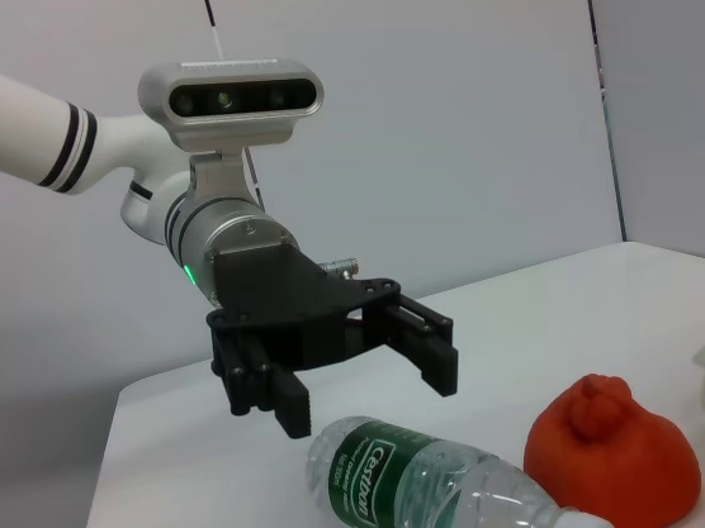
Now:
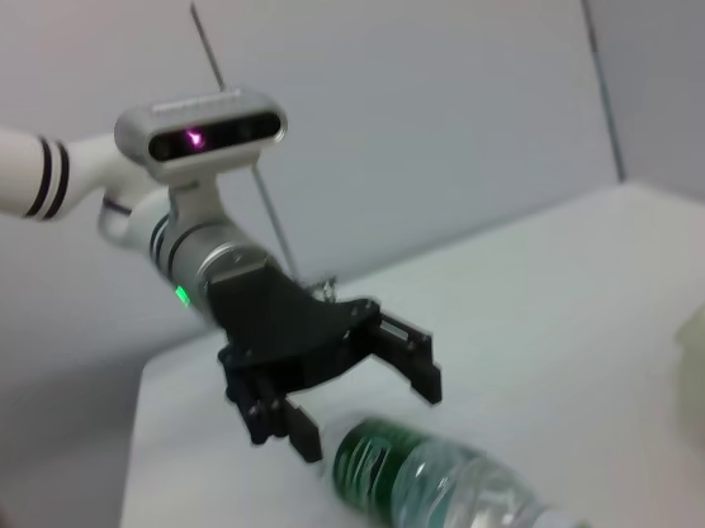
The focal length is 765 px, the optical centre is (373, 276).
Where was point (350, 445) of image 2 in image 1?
[350, 448]
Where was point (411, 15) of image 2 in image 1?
[425, 59]
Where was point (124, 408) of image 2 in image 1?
[98, 438]
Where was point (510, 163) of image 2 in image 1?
[514, 214]
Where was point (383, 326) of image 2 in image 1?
[397, 310]
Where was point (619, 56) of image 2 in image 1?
[628, 113]
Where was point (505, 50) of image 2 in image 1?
[515, 100]
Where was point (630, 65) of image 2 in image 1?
[639, 122]
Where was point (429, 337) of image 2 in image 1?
[449, 322]
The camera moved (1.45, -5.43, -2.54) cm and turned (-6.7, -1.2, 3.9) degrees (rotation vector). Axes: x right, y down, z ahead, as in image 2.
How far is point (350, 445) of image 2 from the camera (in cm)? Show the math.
Match in image 1: (350, 448)
Lens distortion: small
Without the rotation = (350, 448) rotated by (6.7, 1.2, -3.9) degrees = (375, 357)
Parallax in y = 357 − 445 = -88 px
Pixels from centre = 357 − 276 = 81 px
Depth = (focal length × move down − pixels from centre × move ahead) ÷ parallax = (765 × (-5.43) − 81 × (-2.54)) ÷ (-88) = (-4153.95 − (-205.74)) ÷ (-88) = -3948.21 ÷ (-88) = 44.9 cm
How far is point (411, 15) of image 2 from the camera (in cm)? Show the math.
Match in image 1: (425, 59)
Lens distortion: small
Without the rotation = (425, 59) rotated by (6.7, 1.2, -3.9) degrees = (425, -46)
Parallax in y = -46 − 15 = -61 px
Pixels from centre = -46 − 276 = -322 px
Depth = (focal length × move down − pixels from centre × move ahead) ÷ parallax = (765 × (-5.43) − (-322) × (-2.54)) ÷ (-61) = (-4153.95 − 817.88) ÷ (-61) = -4971.83 ÷ (-61) = 81.5 cm
